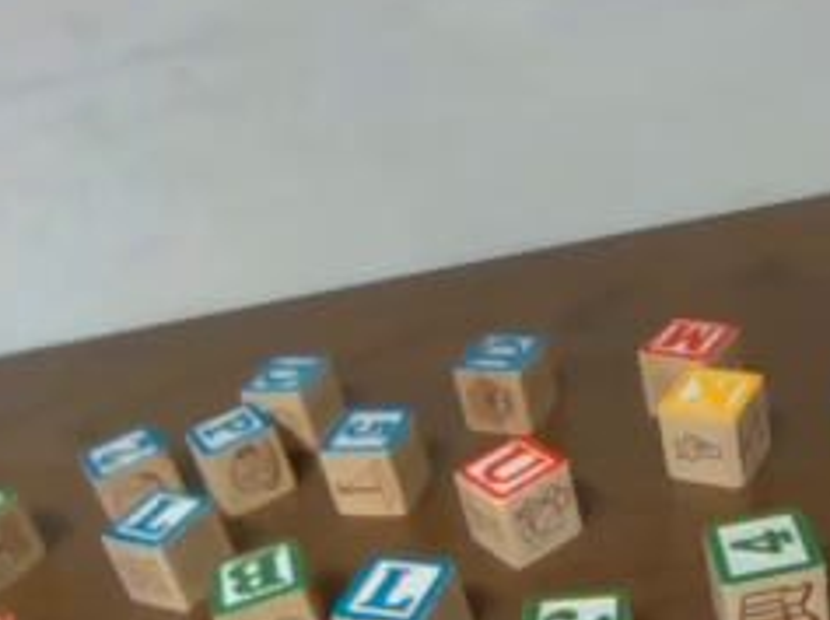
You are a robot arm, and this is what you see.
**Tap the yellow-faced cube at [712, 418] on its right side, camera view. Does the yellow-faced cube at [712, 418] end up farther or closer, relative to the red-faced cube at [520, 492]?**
closer

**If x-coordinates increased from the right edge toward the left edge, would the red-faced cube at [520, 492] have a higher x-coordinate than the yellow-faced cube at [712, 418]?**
yes

